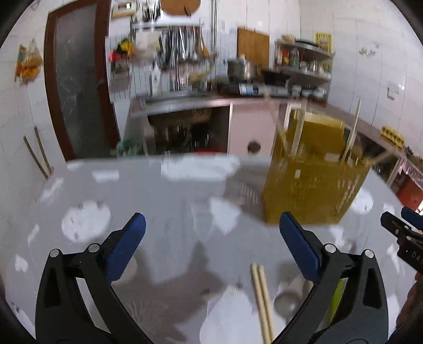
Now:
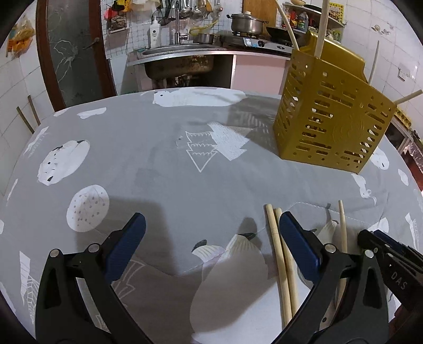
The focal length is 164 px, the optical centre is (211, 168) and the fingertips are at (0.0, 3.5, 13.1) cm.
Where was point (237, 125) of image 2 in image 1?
[232, 196]
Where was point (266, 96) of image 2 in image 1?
[258, 165]
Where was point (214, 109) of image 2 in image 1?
[213, 181]
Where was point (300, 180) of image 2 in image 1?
[281, 241]
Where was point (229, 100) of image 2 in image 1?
[225, 171]
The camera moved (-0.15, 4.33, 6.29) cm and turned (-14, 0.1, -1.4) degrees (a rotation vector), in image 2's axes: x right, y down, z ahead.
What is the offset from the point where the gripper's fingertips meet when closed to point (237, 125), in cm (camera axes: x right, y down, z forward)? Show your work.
Match in image 1: (232, 196)
Lens distortion: too large to triangulate
Estimated depth ~ 23.1 cm
Right of the camera ~ 3.8 cm
Down from the camera ~ -6.3 cm
From the fingertips = (right, down, depth) - fingertips = (3.8, -6.3, 23.1) - (0.0, 3.5, 13.1) = (3.8, -9.8, 10.0) cm
Would closing now pinch that exact spot? no
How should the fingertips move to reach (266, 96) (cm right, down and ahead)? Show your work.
Match in image 1: (258, 165)
Lens distortion: too large to triangulate
Estimated depth ~ 29.6 cm
Right of the camera ~ 11.2 cm
Down from the camera ~ -14.6 cm
From the fingertips = (right, down, depth) - fingertips = (11.2, -14.6, 29.6) - (0.0, 3.5, 13.1) = (11.2, -18.1, 16.5) cm
Would closing now pinch that exact spot? no
